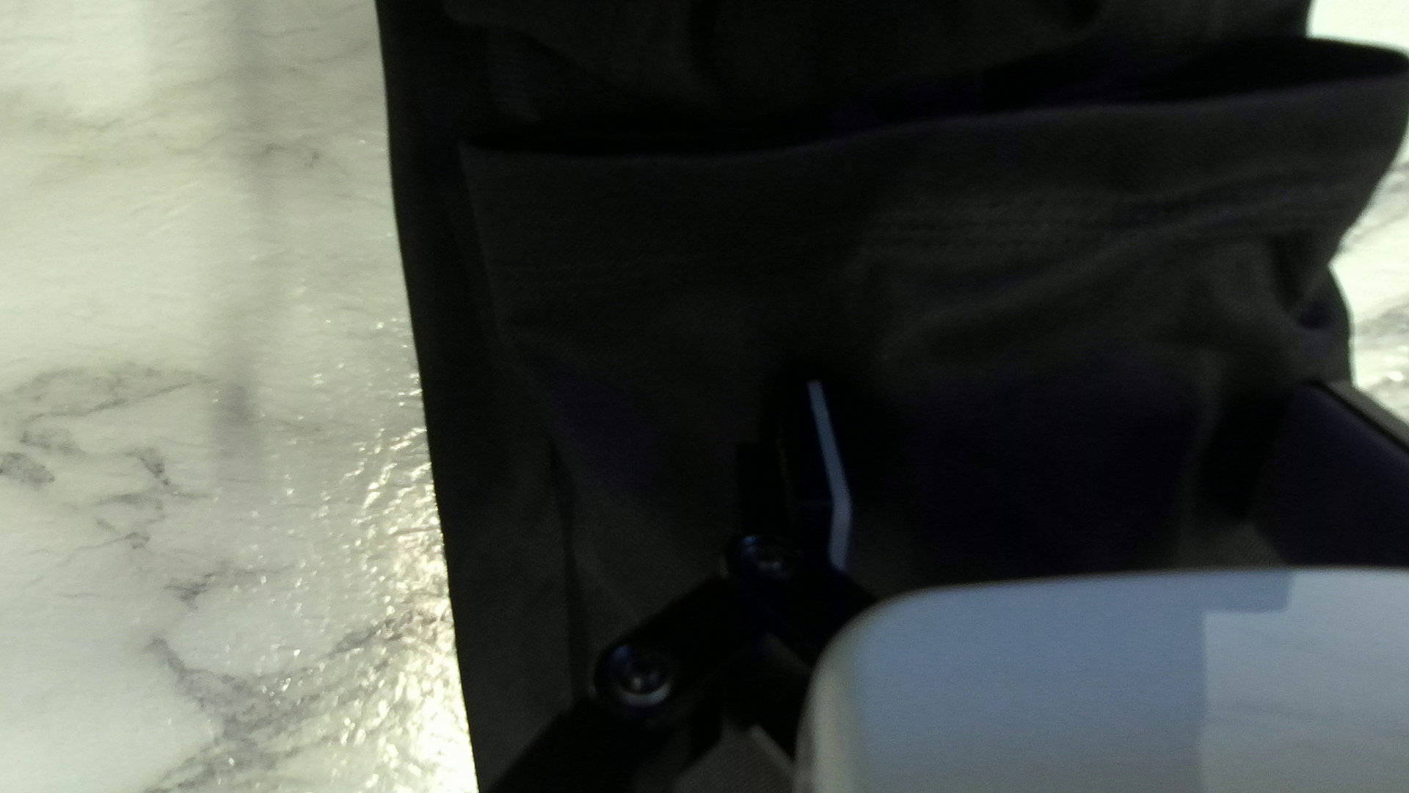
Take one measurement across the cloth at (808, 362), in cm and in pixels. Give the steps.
Actual span ≈ 19.0 cm
Opposite edges: (425, 395), (1348, 317)
Apparent span = √((1348 − 425)² + (395 − 317)²) = 926 px
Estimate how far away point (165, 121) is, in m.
0.189
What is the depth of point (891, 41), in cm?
14.8
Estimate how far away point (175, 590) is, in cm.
20.3
